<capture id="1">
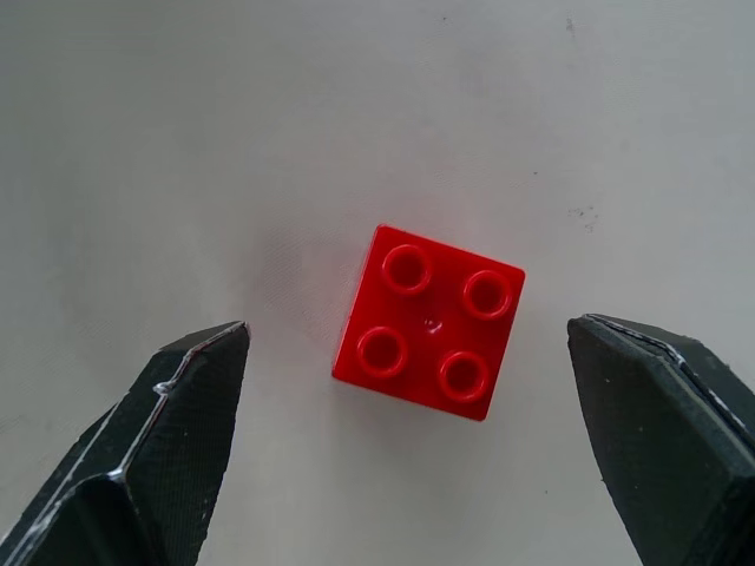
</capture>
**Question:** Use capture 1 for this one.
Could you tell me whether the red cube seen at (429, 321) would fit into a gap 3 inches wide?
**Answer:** Yes

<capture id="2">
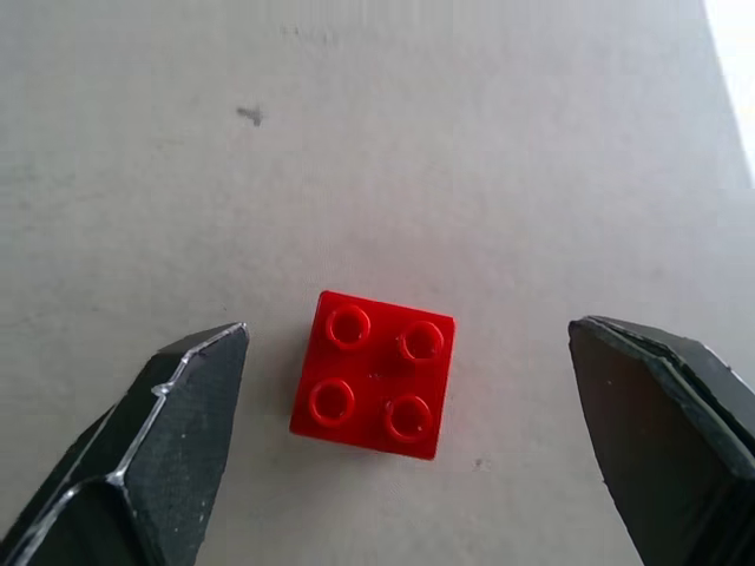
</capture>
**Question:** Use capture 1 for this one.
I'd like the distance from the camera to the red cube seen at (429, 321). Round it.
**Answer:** Around 4 inches

